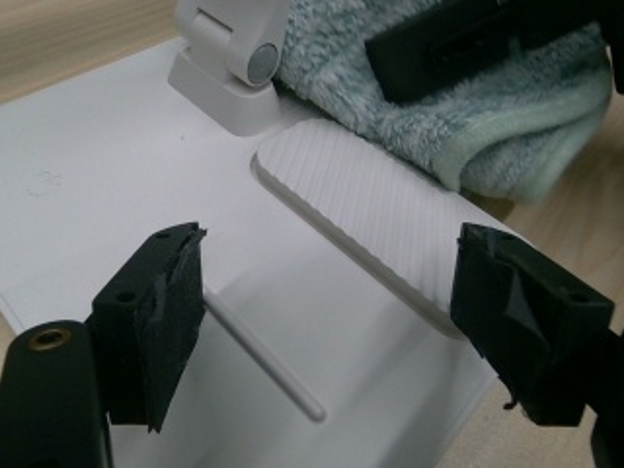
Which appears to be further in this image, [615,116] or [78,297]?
[615,116]

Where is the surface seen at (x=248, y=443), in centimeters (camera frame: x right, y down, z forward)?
(-1.2, 4.1, 8.1)

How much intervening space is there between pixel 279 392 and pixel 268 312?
24 millimetres

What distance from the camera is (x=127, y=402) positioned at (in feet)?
0.21

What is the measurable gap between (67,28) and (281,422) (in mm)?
217

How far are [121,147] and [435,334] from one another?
0.365 feet

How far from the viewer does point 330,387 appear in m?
0.10

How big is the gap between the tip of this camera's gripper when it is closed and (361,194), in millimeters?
32

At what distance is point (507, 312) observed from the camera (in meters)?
0.07

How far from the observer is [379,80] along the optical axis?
0.14 metres

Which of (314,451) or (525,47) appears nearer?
(314,451)

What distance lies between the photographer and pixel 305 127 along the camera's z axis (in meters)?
0.15

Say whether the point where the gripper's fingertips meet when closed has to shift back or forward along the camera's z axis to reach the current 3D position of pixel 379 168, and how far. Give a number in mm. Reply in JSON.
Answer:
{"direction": "forward", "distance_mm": 30}

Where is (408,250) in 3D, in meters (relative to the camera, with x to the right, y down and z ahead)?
(0.027, 0.005, 0.120)

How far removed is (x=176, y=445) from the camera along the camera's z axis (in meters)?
0.08

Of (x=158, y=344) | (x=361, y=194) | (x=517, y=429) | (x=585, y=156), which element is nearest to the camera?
(x=158, y=344)

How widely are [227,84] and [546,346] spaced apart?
0.403 ft

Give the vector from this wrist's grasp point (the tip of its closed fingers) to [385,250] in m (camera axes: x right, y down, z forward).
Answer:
(0.016, -0.003, 0.009)

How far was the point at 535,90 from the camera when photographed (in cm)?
13.0

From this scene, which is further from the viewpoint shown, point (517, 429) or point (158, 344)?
point (517, 429)

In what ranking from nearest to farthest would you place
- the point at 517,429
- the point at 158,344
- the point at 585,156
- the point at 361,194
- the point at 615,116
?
the point at 158,344, the point at 517,429, the point at 361,194, the point at 585,156, the point at 615,116

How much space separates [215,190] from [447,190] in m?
0.08

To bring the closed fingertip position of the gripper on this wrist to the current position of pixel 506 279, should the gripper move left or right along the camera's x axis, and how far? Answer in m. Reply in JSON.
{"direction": "right", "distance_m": 0.029}

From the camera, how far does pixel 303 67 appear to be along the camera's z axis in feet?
0.47

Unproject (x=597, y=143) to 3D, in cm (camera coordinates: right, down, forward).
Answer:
(13.3, -4.2, 20.2)

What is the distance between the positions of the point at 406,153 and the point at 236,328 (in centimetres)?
8.2

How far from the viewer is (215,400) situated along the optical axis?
85 mm
